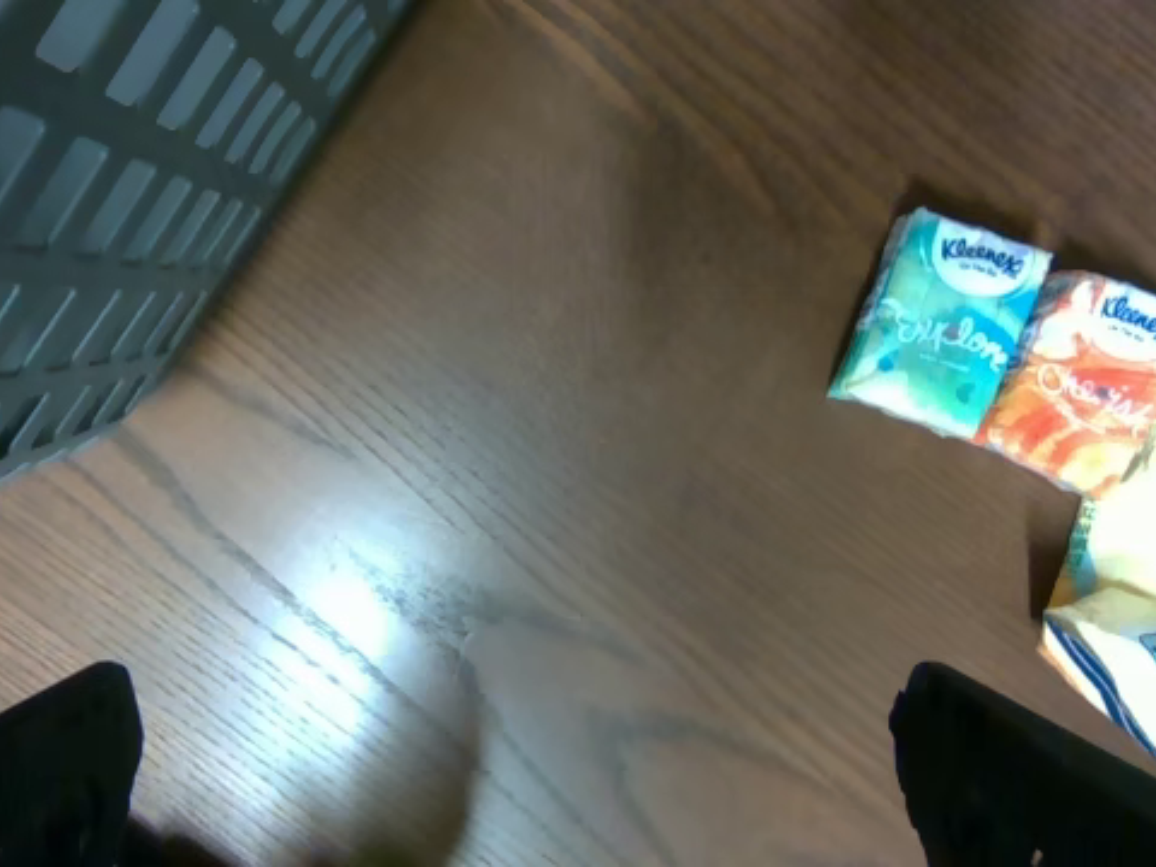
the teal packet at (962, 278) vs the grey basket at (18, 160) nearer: the grey basket
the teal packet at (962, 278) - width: 5 cm
